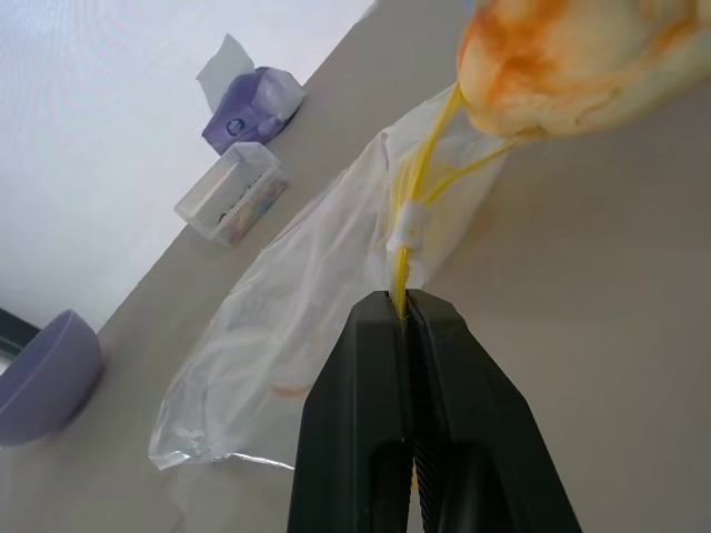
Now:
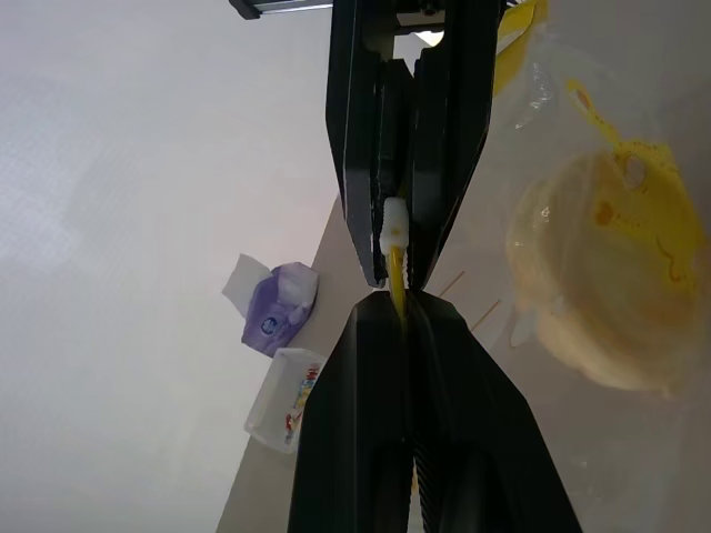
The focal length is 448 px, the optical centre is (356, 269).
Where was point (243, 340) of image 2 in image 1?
[204, 134]
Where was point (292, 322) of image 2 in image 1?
[261, 132]
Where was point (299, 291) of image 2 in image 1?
[279, 101]
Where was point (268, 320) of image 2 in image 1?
[236, 120]
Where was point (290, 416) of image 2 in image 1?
[225, 214]
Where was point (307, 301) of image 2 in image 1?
[283, 114]
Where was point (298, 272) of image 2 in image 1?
[285, 82]
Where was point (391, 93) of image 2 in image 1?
moved
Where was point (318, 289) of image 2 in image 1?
[300, 107]
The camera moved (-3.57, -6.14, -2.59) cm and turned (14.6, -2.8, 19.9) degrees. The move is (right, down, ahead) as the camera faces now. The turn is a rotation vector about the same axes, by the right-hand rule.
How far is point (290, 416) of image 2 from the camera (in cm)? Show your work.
Same point in image 1: (225, 214)
Lens distortion: small
Without the rotation = (225, 214) rotated by (-14.6, 2.8, -19.9) degrees = (255, 371)
Shift in y = 371 - 416 = -45 px
Pixels from centre = 371 - 269 = 102 px
Depth = (focal length * move down - pixels from centre * move ahead) / shift = (448 * (-6.14) - 102 * (-2.59)) / (-45) = (-2750.72 - (-264.18)) / (-45) = -2486.54 / (-45) = 55.3 cm
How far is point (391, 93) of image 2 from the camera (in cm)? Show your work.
Same point in image 1: it moved, so can't triangulate
Depth ~ 8.9 cm
